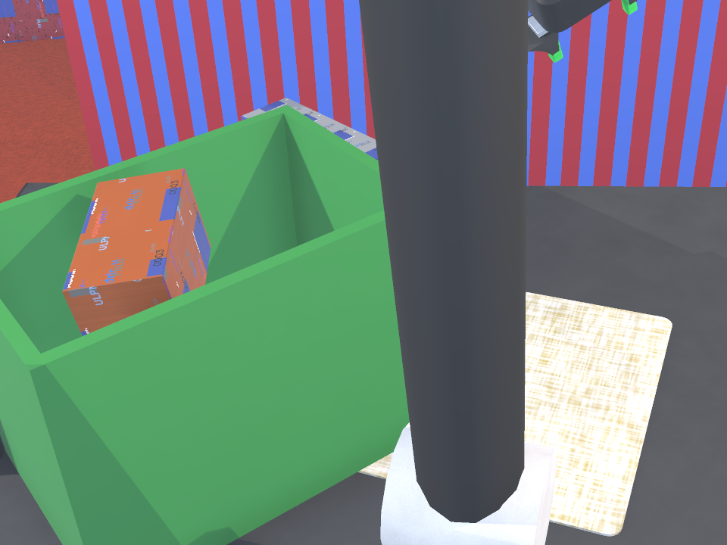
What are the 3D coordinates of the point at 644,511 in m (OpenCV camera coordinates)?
(0.210, 0.179, 0.765)

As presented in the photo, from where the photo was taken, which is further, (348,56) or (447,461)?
(348,56)

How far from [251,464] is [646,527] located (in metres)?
0.294

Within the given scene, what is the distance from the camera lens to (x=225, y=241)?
87.2 centimetres

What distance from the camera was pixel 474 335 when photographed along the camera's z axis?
471 mm

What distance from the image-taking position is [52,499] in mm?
715

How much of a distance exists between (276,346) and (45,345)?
226 mm

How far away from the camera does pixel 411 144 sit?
15.71 inches

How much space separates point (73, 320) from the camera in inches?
32.16

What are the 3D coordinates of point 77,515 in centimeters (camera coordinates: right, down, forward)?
(-18.4, 15.6, 65.7)

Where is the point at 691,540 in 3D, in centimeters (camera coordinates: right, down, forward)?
(23.7, 19.4, 74.0)

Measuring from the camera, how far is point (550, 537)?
74.9 centimetres

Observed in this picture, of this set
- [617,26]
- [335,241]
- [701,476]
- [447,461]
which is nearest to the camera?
[447,461]

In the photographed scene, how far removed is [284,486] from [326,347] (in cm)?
11.9

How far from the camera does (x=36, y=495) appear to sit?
2.568 feet

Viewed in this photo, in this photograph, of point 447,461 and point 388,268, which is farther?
point 388,268

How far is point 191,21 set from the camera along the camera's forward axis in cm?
134.0

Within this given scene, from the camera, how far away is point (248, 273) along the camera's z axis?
0.656 metres

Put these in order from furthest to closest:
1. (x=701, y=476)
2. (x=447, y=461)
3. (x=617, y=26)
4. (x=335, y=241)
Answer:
(x=617, y=26) > (x=701, y=476) > (x=335, y=241) > (x=447, y=461)

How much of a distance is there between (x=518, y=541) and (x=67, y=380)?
278 mm

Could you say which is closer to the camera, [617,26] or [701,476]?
[701,476]

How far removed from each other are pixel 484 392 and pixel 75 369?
25.2 centimetres

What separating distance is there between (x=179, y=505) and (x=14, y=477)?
195 millimetres
